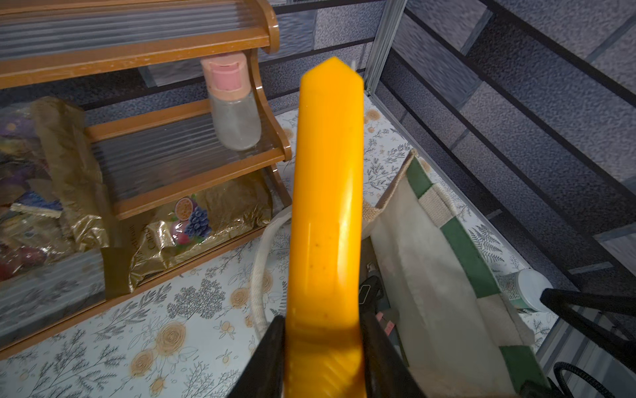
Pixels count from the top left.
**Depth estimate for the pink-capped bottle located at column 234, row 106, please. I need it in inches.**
10.6

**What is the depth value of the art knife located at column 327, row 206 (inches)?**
3.1

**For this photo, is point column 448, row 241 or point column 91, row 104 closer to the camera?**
point column 448, row 241

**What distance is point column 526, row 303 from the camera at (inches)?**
15.4

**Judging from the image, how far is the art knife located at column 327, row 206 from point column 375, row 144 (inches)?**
21.8

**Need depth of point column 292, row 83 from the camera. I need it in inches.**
23.0

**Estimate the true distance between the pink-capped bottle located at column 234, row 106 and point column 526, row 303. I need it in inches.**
21.8

